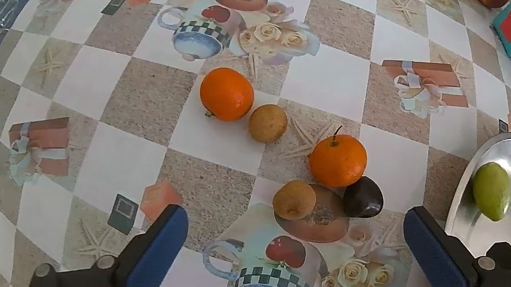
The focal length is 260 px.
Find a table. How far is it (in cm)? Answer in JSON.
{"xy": [374, 30], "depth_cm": 22.9}
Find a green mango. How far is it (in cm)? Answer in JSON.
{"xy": [491, 190], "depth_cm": 16.9}
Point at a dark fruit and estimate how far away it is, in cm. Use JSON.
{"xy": [362, 198], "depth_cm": 15.7}
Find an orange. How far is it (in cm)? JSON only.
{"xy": [337, 161], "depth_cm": 15.3}
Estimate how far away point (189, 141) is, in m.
0.171
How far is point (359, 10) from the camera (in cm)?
23.4
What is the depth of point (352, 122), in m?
0.196
